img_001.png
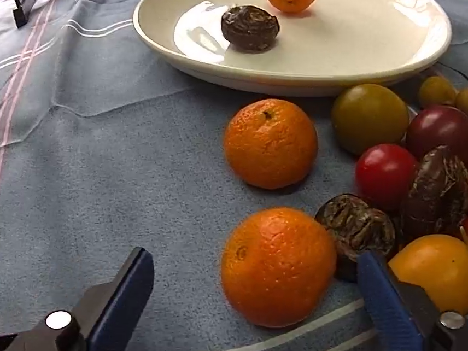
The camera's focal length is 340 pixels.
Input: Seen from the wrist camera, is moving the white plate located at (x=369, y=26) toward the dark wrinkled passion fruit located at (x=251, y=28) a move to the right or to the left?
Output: left
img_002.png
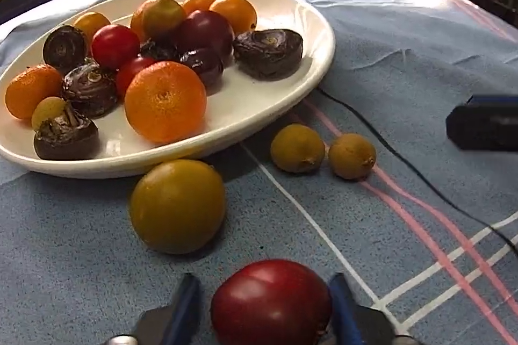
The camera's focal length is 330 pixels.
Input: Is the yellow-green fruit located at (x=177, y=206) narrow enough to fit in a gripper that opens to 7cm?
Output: yes
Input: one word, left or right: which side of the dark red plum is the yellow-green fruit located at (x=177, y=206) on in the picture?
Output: left
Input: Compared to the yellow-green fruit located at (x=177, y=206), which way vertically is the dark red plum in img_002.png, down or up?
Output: down
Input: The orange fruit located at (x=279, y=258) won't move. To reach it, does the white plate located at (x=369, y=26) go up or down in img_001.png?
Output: down
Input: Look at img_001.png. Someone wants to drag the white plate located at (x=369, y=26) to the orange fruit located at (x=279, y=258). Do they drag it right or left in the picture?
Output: left
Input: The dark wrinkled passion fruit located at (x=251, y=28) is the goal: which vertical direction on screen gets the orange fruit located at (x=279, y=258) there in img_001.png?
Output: up
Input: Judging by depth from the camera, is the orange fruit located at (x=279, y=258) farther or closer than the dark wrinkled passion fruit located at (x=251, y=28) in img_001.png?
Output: closer
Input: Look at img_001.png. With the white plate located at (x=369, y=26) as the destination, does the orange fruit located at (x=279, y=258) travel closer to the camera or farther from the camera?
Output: farther
